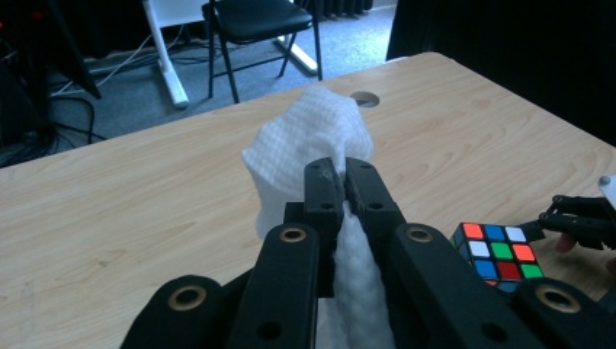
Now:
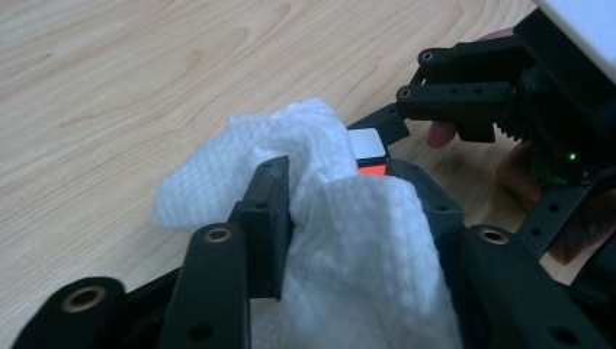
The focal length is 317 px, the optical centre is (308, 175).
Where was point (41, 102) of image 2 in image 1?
hidden
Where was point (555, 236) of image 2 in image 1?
moved
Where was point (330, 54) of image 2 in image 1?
[478, 187]
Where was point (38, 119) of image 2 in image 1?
hidden
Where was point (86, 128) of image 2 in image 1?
hidden
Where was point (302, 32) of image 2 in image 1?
[460, 171]
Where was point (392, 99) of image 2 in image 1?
[520, 221]
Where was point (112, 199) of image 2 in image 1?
hidden
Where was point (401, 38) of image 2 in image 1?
[527, 183]
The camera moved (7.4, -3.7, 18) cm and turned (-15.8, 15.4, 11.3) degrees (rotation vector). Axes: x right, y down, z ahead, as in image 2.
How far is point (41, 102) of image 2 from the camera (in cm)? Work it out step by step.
Same point in image 1: hidden, so can't triangulate
Depth: about 18.6 cm
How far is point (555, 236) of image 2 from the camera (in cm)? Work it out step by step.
Same point in image 1: it moved, so can't triangulate
Depth: about 10.9 cm
